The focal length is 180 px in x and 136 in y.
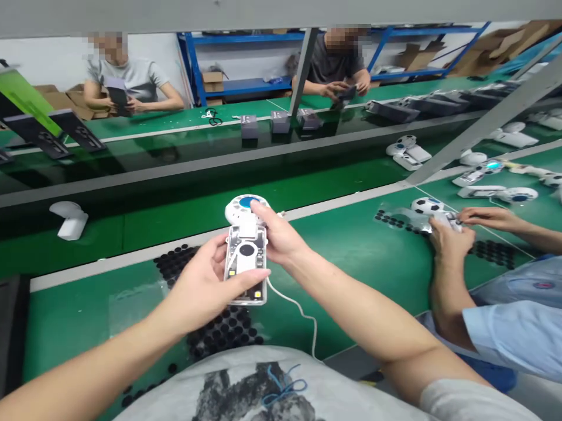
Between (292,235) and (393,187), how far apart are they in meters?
0.618

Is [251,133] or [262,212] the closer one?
[262,212]

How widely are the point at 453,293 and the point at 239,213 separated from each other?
1.596 ft

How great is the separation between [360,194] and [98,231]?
0.839 meters

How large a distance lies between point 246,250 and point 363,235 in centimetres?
43.9

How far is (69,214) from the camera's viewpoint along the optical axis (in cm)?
41.4

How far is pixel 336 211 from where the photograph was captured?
2.005 feet

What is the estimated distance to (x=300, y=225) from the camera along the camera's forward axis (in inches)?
21.85

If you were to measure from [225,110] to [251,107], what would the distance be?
6.57 inches

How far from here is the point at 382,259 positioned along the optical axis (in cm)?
51.3

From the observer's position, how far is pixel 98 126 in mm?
970

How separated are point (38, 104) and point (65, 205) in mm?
871

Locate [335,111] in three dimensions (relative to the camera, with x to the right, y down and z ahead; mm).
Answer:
(375, -948, 1379)

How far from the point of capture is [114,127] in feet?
3.305

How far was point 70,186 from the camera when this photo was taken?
0.508 meters

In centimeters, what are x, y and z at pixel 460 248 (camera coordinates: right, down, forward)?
(39.3, 11.4, 49.2)

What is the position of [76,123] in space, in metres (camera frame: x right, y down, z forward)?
(-0.779, -0.447, 0.561)

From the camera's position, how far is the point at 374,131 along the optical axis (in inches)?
40.72

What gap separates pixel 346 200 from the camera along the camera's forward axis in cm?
65.6
